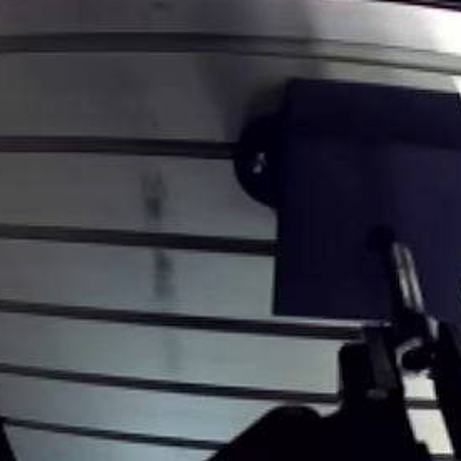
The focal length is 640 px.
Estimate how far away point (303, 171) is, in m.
0.212
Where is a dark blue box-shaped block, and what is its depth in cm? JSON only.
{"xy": [379, 184], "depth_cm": 21.5}
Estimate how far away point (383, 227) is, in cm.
22.5
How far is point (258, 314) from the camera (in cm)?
33.7
